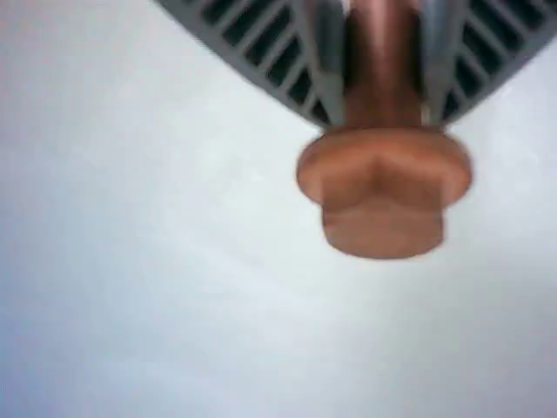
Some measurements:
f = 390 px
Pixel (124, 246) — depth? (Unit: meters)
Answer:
0.157 m.
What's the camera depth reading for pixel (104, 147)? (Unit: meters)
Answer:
0.143 m.
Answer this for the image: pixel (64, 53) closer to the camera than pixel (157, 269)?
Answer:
Yes.
